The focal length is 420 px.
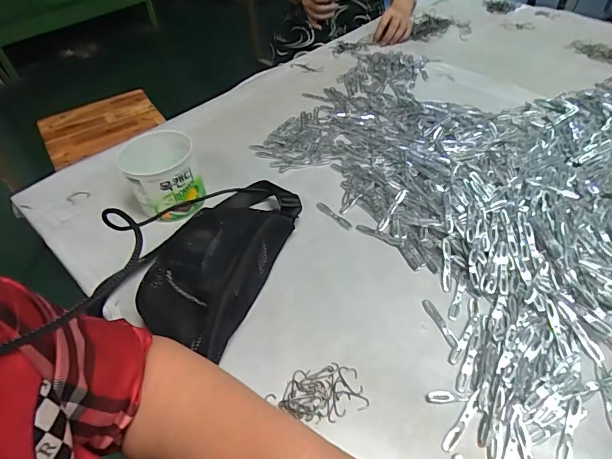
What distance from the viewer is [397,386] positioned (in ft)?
1.357

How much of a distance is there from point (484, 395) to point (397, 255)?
19.5 centimetres

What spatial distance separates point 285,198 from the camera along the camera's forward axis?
0.573 meters

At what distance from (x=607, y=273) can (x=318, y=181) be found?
395 millimetres

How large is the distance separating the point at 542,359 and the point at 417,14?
945 mm

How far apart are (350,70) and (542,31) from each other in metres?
0.519

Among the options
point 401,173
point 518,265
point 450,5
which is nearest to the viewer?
point 518,265

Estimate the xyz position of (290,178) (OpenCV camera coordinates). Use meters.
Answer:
(-0.023, -0.079, 0.666)

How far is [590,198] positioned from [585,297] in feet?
0.552

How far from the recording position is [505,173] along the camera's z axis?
0.590 m

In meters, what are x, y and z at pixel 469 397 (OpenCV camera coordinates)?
(0.160, 0.163, 0.396)

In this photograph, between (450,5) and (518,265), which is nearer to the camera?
(518,265)

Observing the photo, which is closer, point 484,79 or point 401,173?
point 401,173

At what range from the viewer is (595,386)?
394 mm

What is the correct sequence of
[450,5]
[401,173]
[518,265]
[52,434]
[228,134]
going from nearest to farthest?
[52,434], [518,265], [401,173], [228,134], [450,5]

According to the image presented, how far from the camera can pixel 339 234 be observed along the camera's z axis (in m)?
0.570

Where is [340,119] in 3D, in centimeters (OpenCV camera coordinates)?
(6.3, -19.5, 75.3)

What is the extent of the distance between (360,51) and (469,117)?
34.5 cm

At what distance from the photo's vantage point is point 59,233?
60.2 centimetres

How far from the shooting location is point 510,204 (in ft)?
1.788

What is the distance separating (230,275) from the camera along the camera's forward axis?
0.457 metres

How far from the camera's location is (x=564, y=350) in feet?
1.384
